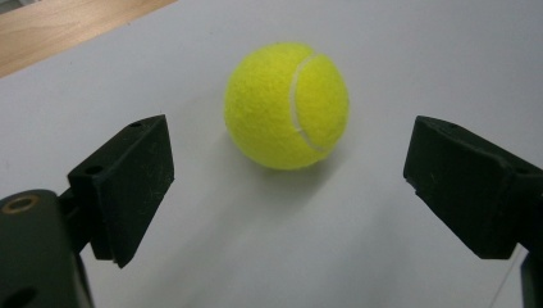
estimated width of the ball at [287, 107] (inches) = 2.4
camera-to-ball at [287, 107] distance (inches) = 4.7
